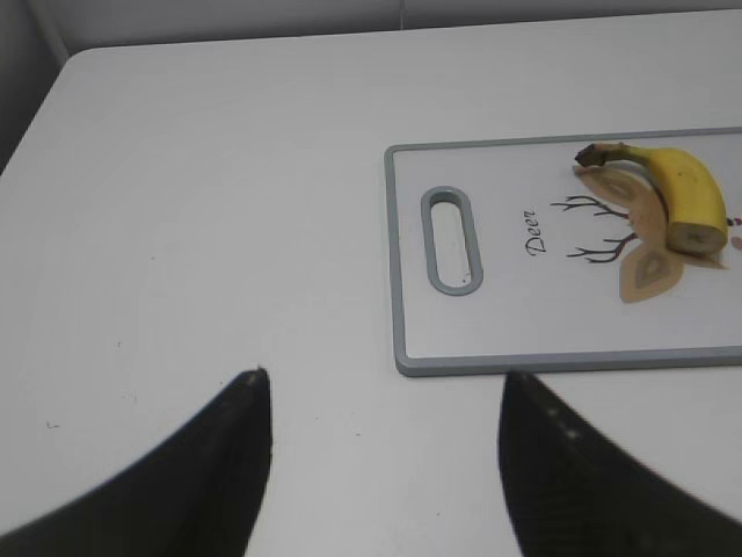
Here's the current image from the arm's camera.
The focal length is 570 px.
Q: What's the horizontal offset of the white cutting board at x=509, y=337 from the tool tip in this view (centimetres)? Digits only. Use signs: + is left.
A: -8.7
Q: What distance separates the banana at x=681, y=197 from the camera (centimetres)? Digits only.
A: 41.6
Q: If the gripper were to line up with the banana at x=681, y=197, would it shift left or right?
A: right
